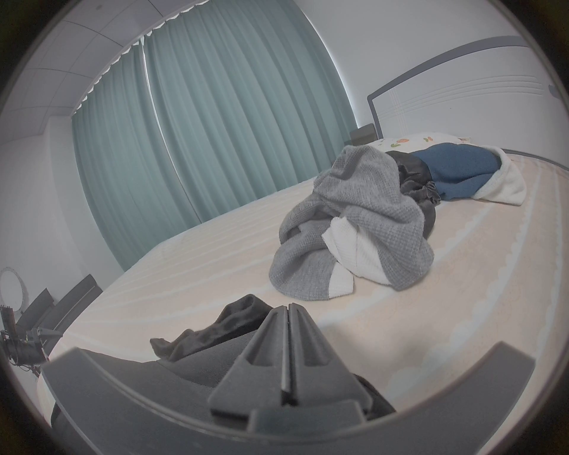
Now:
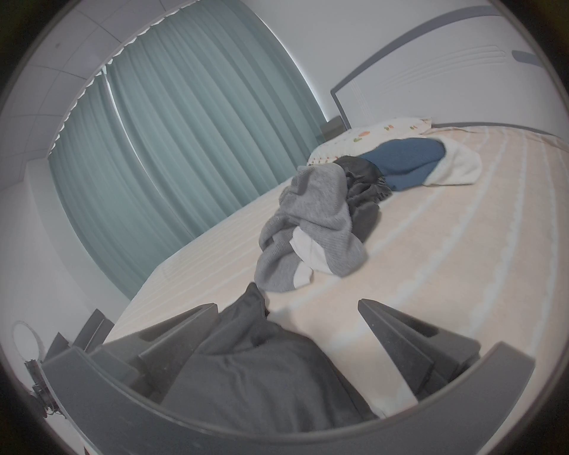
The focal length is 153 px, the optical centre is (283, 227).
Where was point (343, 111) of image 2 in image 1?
[378, 119]
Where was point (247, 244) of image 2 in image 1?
[261, 234]
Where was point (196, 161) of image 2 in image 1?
[218, 145]
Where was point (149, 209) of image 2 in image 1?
[162, 185]
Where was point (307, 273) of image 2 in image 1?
[348, 278]
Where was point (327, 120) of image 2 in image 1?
[358, 126]
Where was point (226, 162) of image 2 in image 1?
[249, 151]
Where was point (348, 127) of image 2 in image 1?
[380, 137]
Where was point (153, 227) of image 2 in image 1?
[162, 205]
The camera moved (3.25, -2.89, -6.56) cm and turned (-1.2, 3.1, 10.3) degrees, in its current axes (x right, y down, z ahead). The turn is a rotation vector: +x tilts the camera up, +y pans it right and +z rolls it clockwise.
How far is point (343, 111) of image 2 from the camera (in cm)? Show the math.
Match in image 1: (378, 119)
Lens distortion: too large to triangulate
Depth by eye ≈ 92.6 cm
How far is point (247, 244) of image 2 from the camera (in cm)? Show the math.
Match in image 1: (261, 234)
Lens distortion: small
Corrected for the turn = (261, 234) rotated by (1.2, -3.1, -10.3) degrees = (254, 235)
Parallax in y = 235 - 244 = -9 px, too small to triangulate
Depth by eye ≈ 44.5 cm
